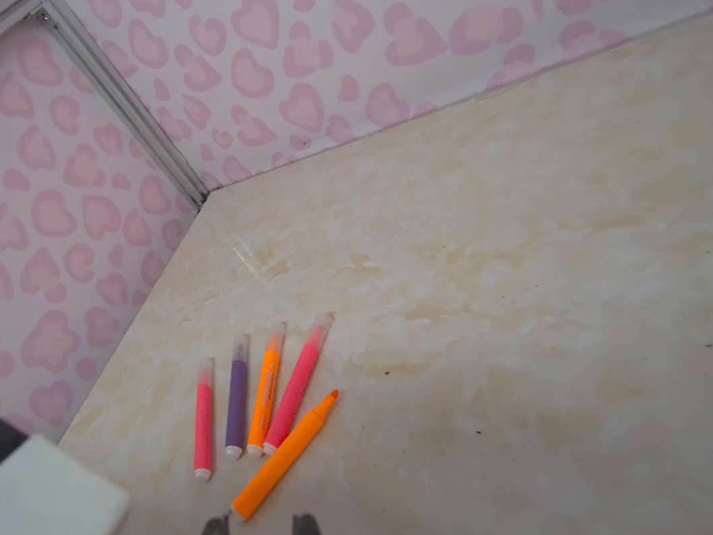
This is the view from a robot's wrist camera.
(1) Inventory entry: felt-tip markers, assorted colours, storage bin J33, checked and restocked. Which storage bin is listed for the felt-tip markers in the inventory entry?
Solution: Bin J33
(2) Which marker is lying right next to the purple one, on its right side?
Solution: A capped orange marker is just to the right of the purple one.
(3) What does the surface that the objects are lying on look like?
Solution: It is a smooth, cream-coloured surface with a tan marbled pattern.
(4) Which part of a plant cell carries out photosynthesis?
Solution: The chloroplast
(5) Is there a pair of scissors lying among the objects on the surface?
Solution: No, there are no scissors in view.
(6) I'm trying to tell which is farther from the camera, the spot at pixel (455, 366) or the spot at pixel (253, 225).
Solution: spot at pixel (253, 225)
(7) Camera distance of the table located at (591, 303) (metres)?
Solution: 0.344
